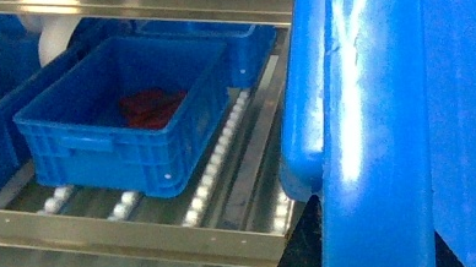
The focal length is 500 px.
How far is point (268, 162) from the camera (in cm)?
106.2
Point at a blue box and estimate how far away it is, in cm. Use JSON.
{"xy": [81, 143], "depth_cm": 91.1}
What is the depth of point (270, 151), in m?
1.083
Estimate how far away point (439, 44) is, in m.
0.252
